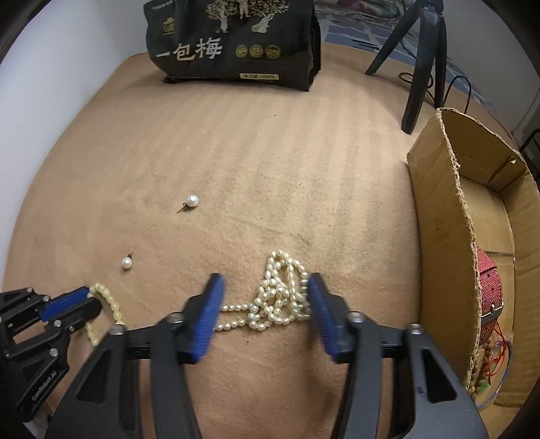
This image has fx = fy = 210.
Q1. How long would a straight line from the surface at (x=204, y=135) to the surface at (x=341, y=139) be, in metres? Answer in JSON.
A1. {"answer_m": 0.123}

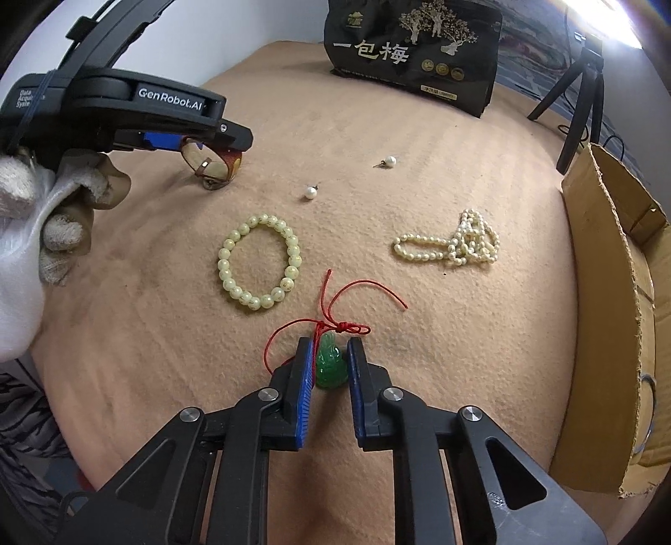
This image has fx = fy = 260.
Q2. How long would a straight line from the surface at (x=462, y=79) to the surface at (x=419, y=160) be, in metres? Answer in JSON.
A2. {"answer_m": 0.154}

